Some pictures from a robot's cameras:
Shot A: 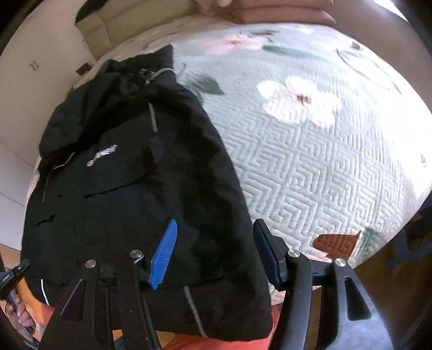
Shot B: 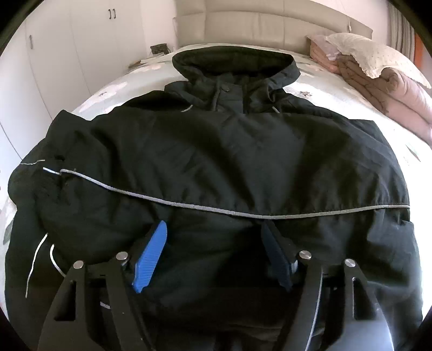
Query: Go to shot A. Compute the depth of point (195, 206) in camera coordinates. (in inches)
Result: 7.1 inches.
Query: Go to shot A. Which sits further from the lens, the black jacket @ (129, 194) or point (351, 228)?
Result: The black jacket @ (129, 194).
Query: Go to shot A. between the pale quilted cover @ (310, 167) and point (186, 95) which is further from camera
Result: Point (186, 95).
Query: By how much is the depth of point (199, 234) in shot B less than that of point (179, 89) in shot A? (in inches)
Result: 5.6 inches.
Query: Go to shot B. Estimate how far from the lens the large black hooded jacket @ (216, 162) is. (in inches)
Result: 5.1 inches.
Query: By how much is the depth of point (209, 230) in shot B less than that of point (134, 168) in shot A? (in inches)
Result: 4.4 inches.
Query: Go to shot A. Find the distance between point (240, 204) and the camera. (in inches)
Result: 6.8 inches.
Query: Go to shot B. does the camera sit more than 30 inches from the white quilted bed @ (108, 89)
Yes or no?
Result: No.
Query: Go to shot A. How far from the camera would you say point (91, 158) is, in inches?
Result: 9.7 inches.
